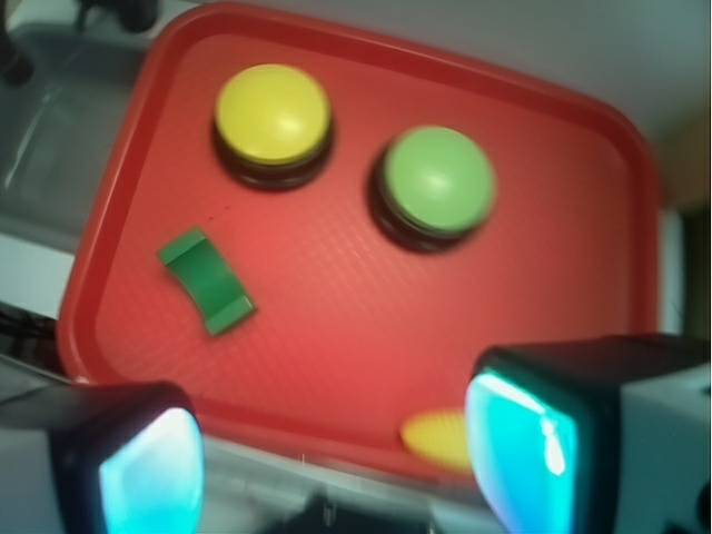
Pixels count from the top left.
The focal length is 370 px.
the point at (199,50) camera distance: 273 mm
direct distance the point at (199,50)–the point at (188,249): 163 mm
the point at (537,81) observed depth: 284 mm
Euclidean distance the point at (414,329) to the point at (500,337): 63 mm
the point at (625,304) depth: 274 mm
